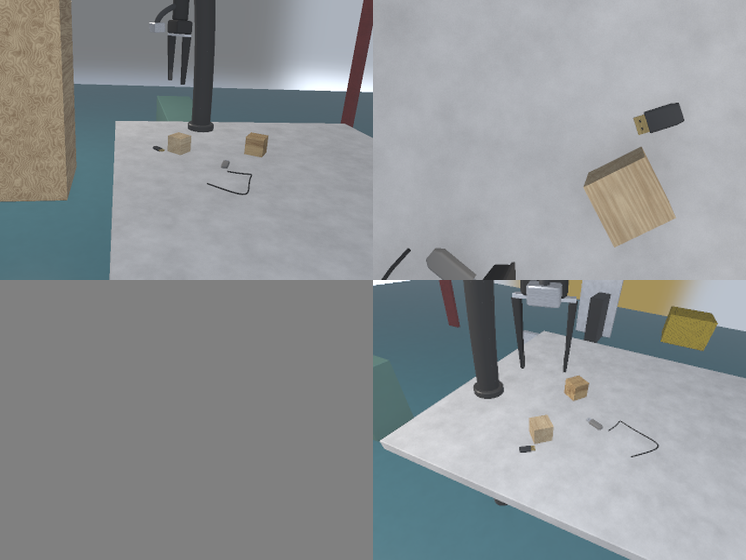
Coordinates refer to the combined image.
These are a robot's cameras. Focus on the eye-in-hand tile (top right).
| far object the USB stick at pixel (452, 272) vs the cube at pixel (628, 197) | The USB stick |
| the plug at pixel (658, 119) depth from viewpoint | 12.2 inches |
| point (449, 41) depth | 13.1 inches |
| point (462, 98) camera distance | 13.3 inches |
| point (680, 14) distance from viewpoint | 12.0 inches |
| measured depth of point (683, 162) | 12.6 inches |
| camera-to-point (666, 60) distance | 12.2 inches |
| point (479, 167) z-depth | 13.5 inches |
